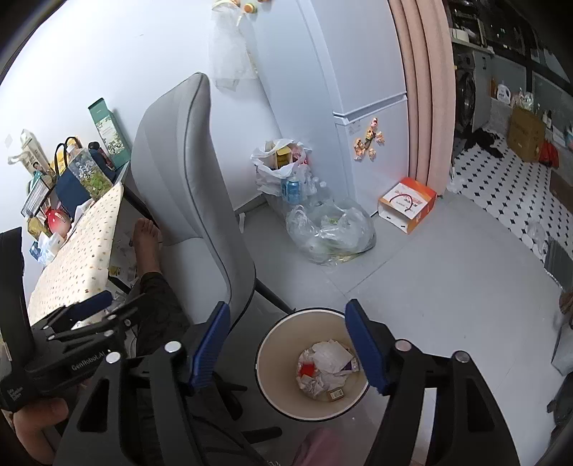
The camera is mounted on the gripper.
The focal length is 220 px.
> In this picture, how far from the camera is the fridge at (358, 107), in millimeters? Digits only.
644
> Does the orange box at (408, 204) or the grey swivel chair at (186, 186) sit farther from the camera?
orange box
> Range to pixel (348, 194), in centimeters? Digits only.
94.5
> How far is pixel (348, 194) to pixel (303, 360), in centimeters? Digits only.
71.1
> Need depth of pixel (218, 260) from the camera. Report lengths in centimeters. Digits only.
43.3
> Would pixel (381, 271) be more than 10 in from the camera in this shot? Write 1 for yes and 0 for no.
1
